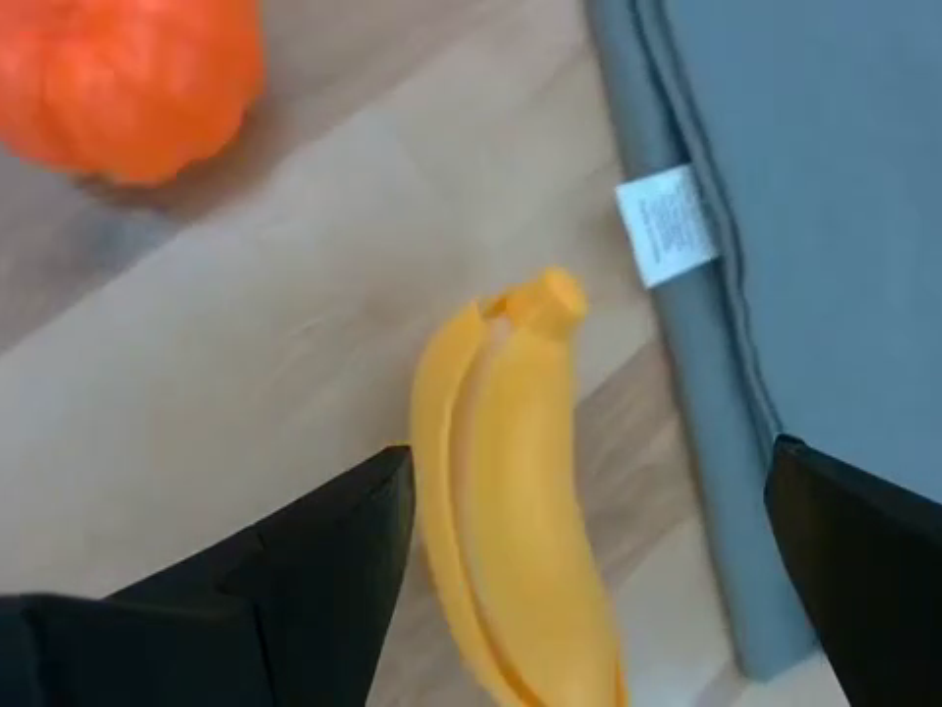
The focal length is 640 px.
Q1. Would you say the yellow banana near (513, 513) is less than 5 centimeters from the gripper's fingertips? True or false?
A1. true

Q2. How far do I need to slide sideways to line up with the folded grey cloth near (837, 295)?
A2. 7.6 centimeters to the right

Q3. how far ahead along the gripper direction is the folded grey cloth near (837, 295)
A3. 7.6 centimeters

